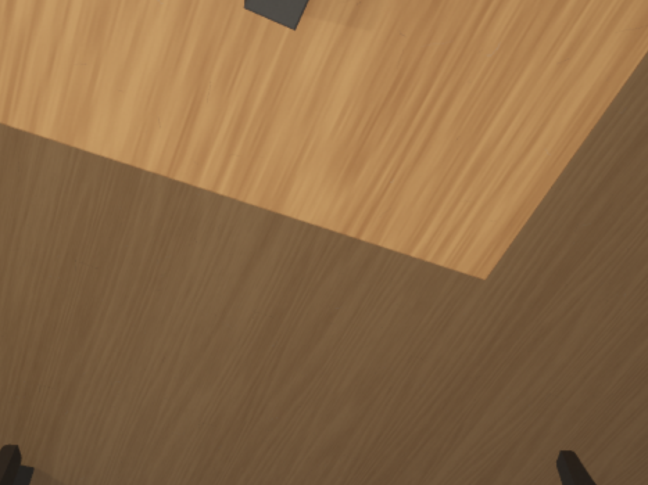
Operator: what depth is the spot at 351,437 at
Use a full sentence.
Robot: In camera coordinates, the spot at 351,437 has a depth of 1.76 metres.
Operator: Is the spot at 502,243 at a shallower depth than the spot at 504,387? Write 1 for yes and 0 for no.
Robot: 1
Operator: the spot at 608,444 vs the spot at 282,337, which is further away
Use a full sentence.
Robot: Comparing the spot at 282,337 and the spot at 608,444, the more distant object is the spot at 608,444.
Operator: Please report the distance between the lens and the spot at 283,268. Use a full sentence.
Robot: Looking through the camera, the spot at 283,268 is about 1.44 metres away.
Operator: Determine the distance from the spot at 608,444 to the spot at 351,437. Use a full sentence.
Robot: The spot at 608,444 and the spot at 351,437 sit about 0.65 metres from each other.
Operator: What depth does the camera see the spot at 459,203 at? Use a full sentence.
Robot: From where the picture was taken, the spot at 459,203 is about 0.47 metres away.
